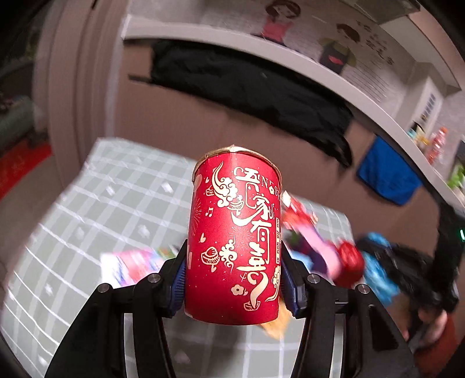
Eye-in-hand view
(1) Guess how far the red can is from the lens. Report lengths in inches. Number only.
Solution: 2.7
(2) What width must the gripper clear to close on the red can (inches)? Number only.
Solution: 1.8
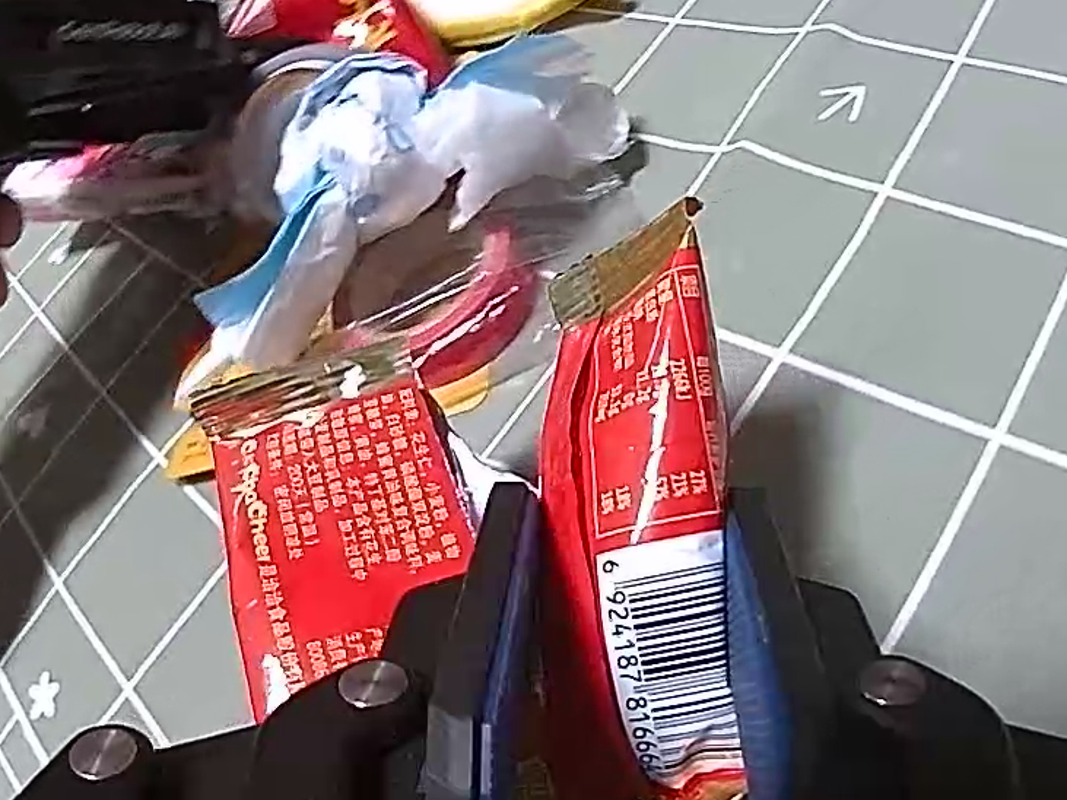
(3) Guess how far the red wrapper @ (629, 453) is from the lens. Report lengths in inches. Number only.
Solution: 4.3
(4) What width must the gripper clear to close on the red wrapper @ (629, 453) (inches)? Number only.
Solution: 0.9
